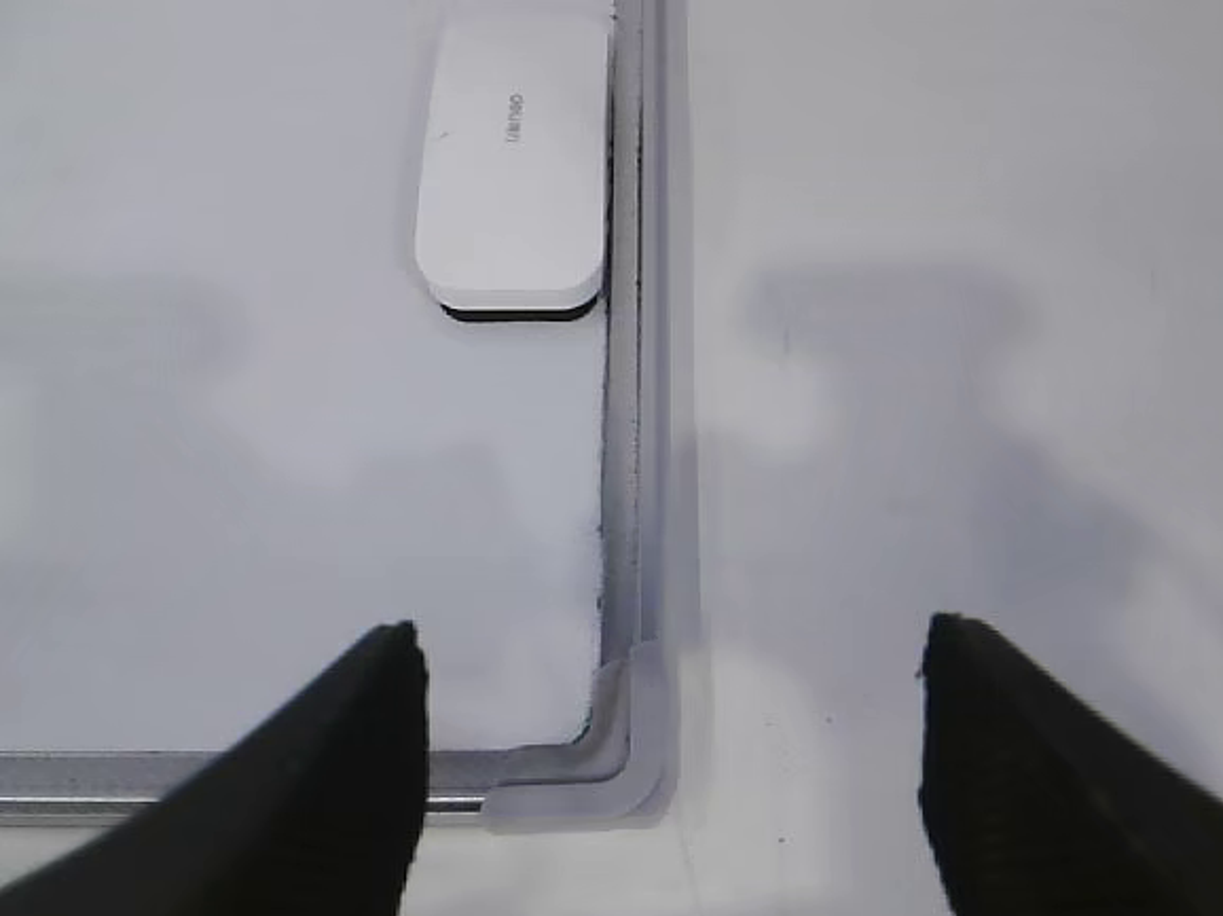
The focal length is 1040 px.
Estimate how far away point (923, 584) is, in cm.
31.8
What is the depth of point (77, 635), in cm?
29.9
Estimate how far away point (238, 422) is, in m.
0.34
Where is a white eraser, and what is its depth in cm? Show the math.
Position in the image: (510, 233)
Endpoints: (423, 156), (607, 165)
Apparent size = sqrt((607 - 423)^2 + (165 - 156)^2) = 184 px
Real size: about 6.5 cm
Depth = focal length * real size / apparent size = 1040 * 6.5 / 184 = 36.7 cm
